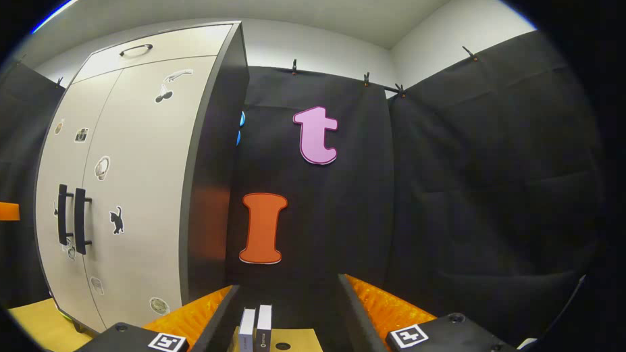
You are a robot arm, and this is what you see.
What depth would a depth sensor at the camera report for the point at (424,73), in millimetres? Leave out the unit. 1235
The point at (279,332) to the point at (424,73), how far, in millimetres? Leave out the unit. 1920
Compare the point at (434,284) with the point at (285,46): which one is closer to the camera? point at (434,284)
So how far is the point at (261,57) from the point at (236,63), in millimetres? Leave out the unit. 956
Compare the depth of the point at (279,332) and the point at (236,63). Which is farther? point at (279,332)
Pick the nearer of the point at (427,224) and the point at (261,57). point at (427,224)
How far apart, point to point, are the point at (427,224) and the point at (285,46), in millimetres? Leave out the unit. 1607
